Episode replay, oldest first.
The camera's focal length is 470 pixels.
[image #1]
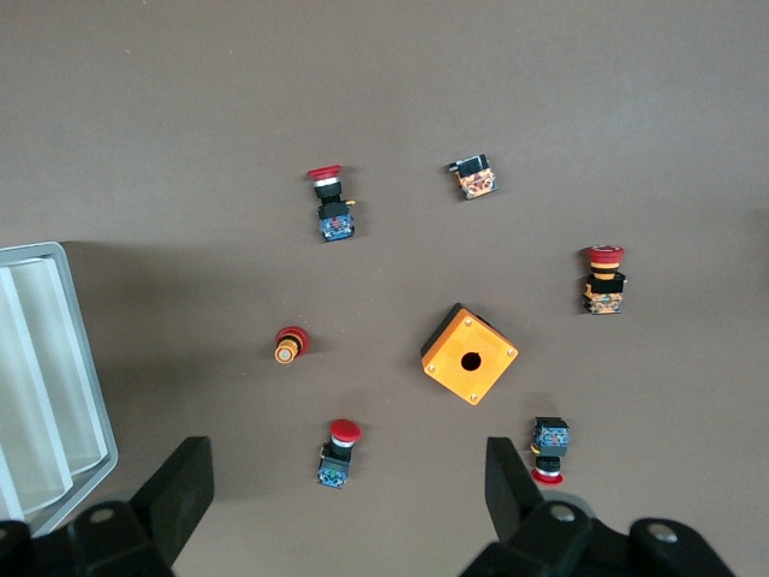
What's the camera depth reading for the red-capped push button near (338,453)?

About 56.8 cm.

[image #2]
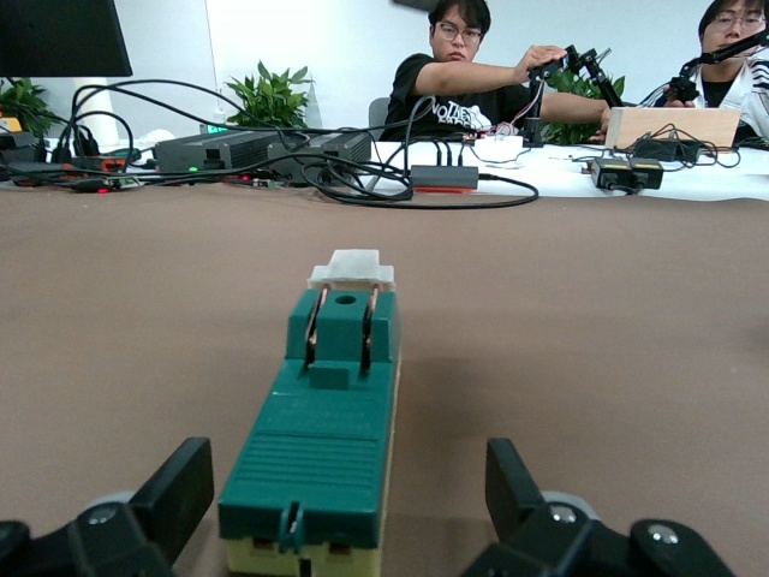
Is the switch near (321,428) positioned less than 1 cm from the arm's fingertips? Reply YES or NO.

NO.

